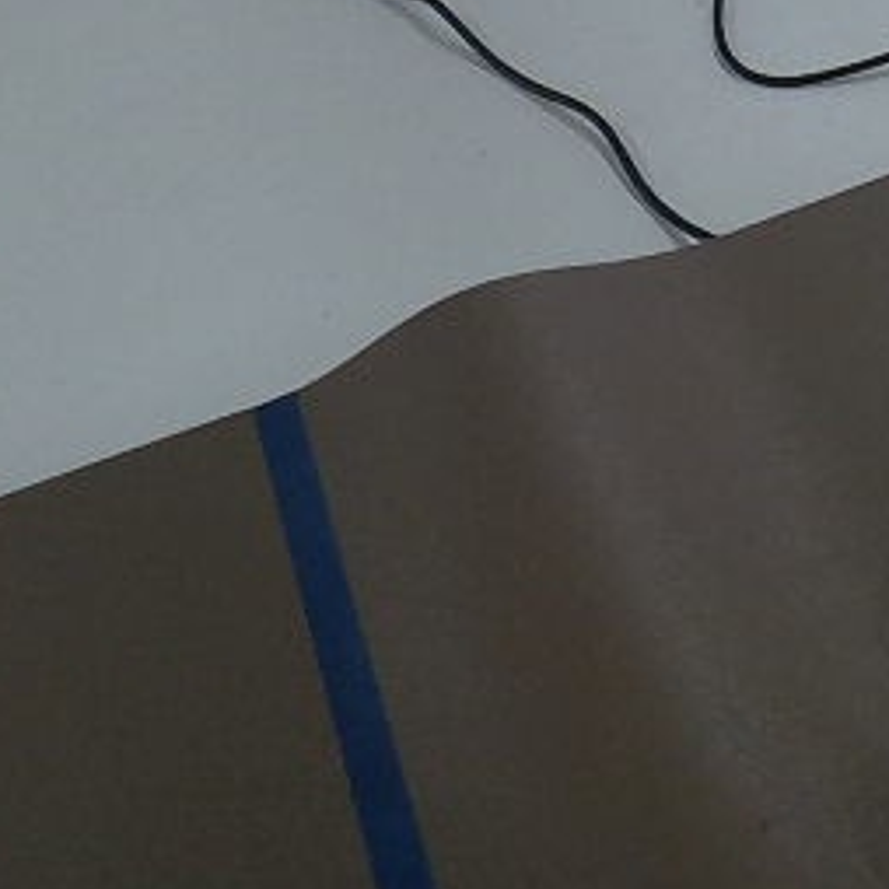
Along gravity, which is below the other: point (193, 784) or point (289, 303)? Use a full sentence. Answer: The one that's lower is point (289, 303).
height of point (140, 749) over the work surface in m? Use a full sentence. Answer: Measured up from the work surface, point (140, 749) is at 0.106 m.
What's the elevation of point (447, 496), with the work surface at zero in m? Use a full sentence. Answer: Relative to the work surface, the height of point (447, 496) is 0.107 m.
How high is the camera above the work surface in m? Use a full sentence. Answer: The camera is 0.372 m above the work surface.
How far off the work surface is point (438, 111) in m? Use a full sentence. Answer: Relative to the work surface, the height of point (438, 111) is 0.000 m.
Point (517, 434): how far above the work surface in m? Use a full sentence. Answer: Point (517, 434) is 0.108 m above the work surface.
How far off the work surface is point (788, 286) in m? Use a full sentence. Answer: Point (788, 286) is 0.106 m above the work surface.
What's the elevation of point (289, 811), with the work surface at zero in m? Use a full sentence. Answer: Relative to the work surface, the height of point (289, 811) is 0.106 m.
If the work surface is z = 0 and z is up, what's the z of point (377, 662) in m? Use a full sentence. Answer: Measured up from the work surface, point (377, 662) is at 0.106 m.
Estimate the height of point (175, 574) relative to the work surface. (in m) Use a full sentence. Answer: Point (175, 574) is 0.106 m above the work surface.
